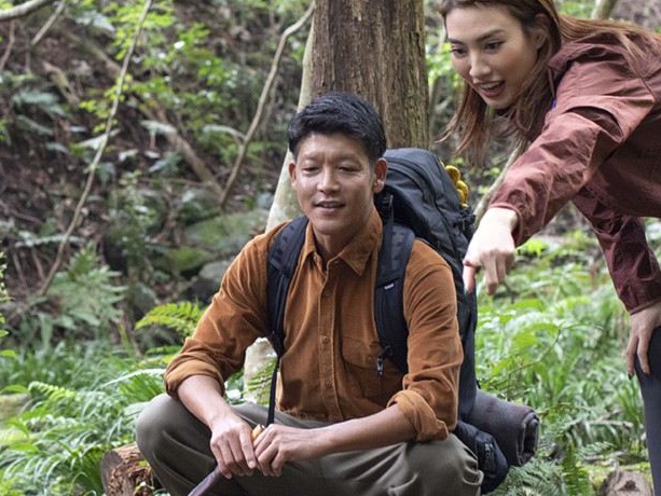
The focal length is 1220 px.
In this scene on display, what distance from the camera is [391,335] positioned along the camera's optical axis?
3377mm

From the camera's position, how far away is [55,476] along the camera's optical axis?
501cm

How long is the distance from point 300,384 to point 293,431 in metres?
0.34

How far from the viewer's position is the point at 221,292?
3.54 metres

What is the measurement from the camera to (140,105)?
43.4 ft

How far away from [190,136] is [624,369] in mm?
7787

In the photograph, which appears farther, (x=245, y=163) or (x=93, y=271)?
(x=245, y=163)

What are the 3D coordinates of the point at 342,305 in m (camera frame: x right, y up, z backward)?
(0.03, -0.16, -3.44)

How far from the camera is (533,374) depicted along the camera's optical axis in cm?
527

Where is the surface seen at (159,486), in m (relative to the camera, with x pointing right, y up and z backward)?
(-0.61, -0.85, -4.33)

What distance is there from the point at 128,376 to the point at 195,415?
1.86 metres

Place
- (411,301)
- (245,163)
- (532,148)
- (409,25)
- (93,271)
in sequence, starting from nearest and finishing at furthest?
(532,148) < (411,301) < (409,25) < (93,271) < (245,163)

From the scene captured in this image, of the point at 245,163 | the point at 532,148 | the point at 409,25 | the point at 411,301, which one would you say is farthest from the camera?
the point at 245,163

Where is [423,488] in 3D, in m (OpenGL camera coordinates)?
(0.24, -0.63, -3.29)

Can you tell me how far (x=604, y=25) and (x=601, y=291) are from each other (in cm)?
522

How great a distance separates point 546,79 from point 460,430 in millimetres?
972

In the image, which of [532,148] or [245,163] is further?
[245,163]

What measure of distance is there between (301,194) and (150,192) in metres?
9.61

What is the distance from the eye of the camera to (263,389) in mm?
4342

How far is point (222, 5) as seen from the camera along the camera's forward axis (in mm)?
14798

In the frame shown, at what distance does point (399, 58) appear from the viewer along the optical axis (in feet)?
14.3

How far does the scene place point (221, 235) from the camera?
1257 centimetres

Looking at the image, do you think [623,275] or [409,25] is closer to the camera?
[623,275]
